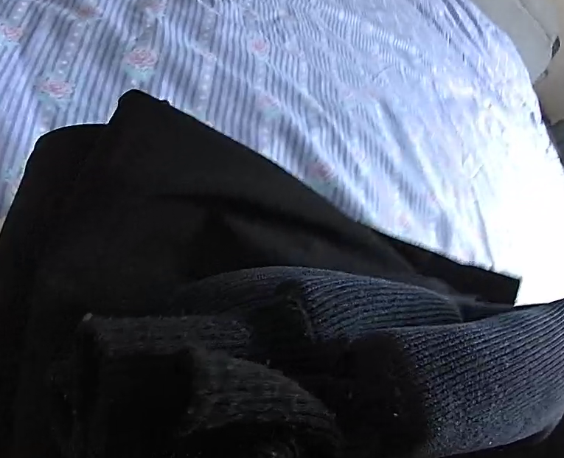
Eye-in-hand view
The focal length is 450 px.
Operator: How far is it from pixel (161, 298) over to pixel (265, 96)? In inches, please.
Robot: 11.0in
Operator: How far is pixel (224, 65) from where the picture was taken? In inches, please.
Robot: 14.7in
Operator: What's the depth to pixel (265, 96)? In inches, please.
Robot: 15.1in
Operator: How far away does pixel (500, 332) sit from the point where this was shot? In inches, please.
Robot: 4.7in
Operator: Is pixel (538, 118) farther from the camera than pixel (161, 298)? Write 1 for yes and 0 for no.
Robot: 1
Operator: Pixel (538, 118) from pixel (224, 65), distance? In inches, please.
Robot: 59.0in
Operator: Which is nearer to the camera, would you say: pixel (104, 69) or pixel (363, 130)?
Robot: Pixel (104, 69)
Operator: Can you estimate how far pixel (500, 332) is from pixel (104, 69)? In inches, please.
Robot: 11.6in
